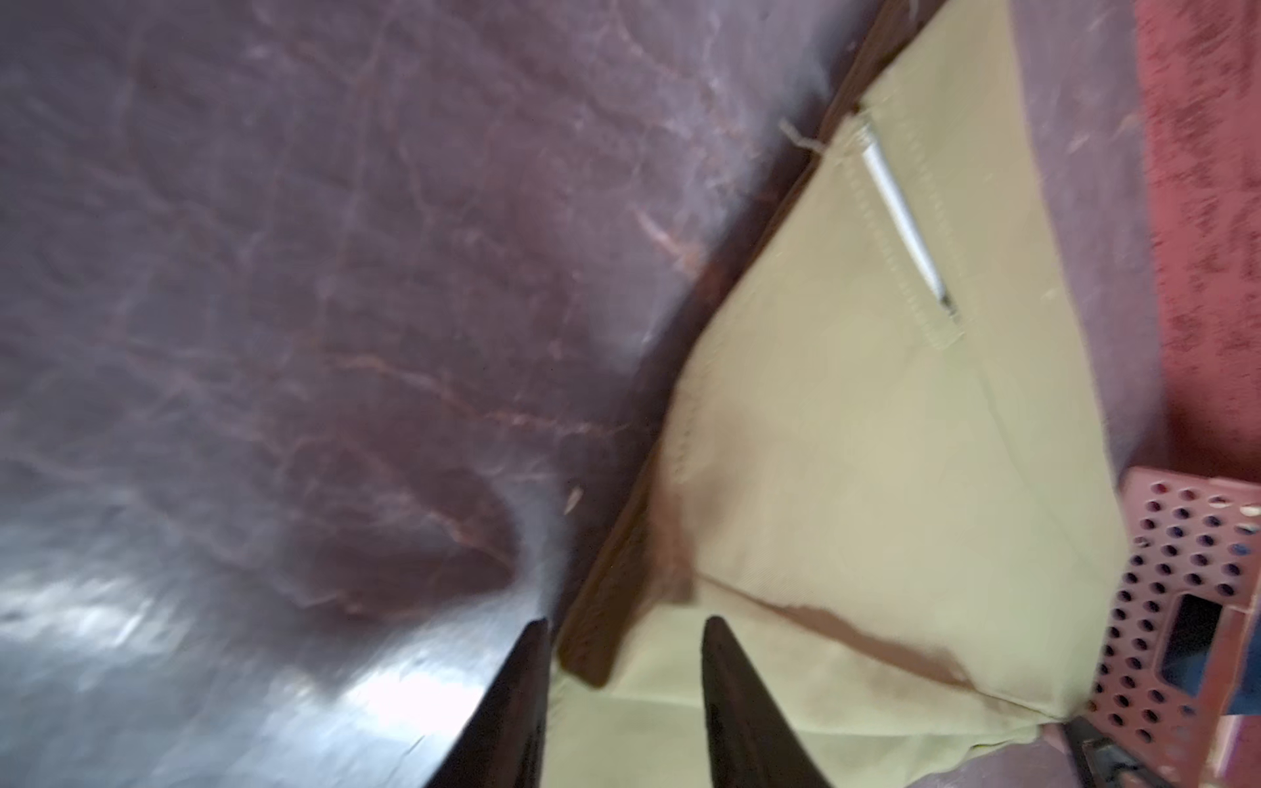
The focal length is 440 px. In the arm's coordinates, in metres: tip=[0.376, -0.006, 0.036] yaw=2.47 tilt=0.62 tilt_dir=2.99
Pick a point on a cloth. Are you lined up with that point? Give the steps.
Cloth: at (873, 504)
Where the gripper would land if lowered vertically: (581, 586)
Offset right in the image: about 0.102 m
Offset up in the image: about 0.005 m
Image right, in the arm's axes = (cos(yaw), sin(yaw)) = (cos(2.47), sin(2.47)) = (-0.783, 0.622)
Image up, in the arm's axes = (-sin(yaw), cos(yaw)) = (-0.622, -0.783)
Move = offset right * image right + offset up * image up = 0.102 * (-0.783, 0.622) + 0.005 * (-0.622, -0.783) = (-0.083, 0.060) m
New position = tip + move = (0.376, -0.006) + (-0.083, 0.060) = (0.293, 0.054) m
Length of the move = sqrt((-0.083)^2 + 0.060^2) = 0.102 m
Lined up (within 0.02 m)? 0.102 >= 0.02, so no
